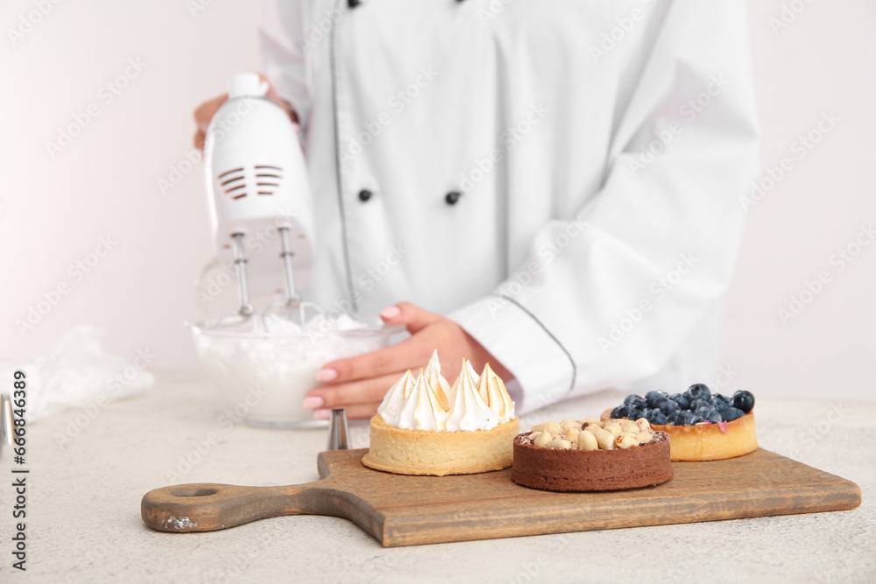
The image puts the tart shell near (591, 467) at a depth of 648 mm.
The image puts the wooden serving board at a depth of 632 mm.
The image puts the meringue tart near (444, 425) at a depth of 705 mm.
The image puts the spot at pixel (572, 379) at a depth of 953 mm.
